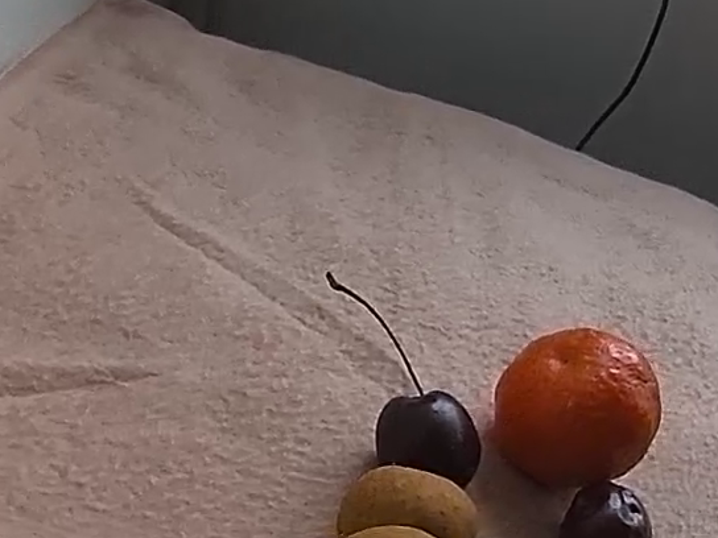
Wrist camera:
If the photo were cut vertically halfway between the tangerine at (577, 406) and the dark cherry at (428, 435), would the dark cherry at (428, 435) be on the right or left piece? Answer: left
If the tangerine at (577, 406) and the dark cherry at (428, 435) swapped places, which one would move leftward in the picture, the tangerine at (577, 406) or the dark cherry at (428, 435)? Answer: the tangerine
